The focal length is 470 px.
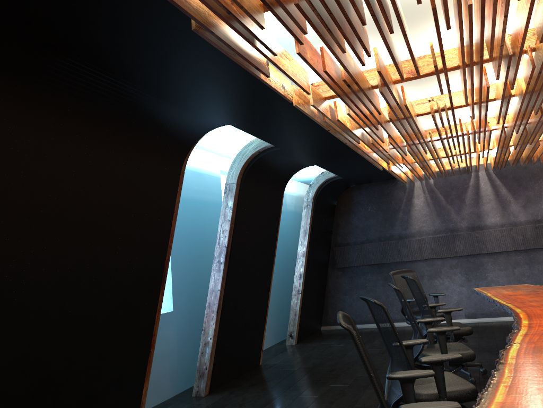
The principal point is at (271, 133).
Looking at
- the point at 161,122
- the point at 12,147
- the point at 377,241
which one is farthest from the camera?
the point at 377,241

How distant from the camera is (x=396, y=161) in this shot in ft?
24.7

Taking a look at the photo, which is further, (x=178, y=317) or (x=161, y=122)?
(x=178, y=317)

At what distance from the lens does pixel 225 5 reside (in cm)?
253

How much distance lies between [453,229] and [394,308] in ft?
6.88

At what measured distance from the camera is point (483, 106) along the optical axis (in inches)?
208

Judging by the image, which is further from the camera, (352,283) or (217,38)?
(352,283)

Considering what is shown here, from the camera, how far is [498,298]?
5.94m

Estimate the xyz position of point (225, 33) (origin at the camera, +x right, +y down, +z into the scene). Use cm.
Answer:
(-29, -64, 294)

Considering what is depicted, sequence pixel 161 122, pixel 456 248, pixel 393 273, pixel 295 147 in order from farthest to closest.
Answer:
pixel 456 248, pixel 393 273, pixel 295 147, pixel 161 122

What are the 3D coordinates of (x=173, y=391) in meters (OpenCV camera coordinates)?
(-1.29, 3.40, 6.15)

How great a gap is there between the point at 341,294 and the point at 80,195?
25.7ft

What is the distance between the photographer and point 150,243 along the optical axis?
475cm

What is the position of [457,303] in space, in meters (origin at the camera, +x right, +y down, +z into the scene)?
(3.77, 3.43, 9.43)

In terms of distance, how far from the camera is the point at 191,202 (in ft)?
24.5

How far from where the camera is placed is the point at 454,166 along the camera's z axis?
999 cm

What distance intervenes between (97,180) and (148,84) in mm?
999

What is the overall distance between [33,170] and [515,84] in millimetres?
4942

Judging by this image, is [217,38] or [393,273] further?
[393,273]

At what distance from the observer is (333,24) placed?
3.03 meters

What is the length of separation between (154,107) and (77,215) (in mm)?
1130

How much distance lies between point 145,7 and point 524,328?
3.87 m

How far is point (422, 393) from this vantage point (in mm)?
3236
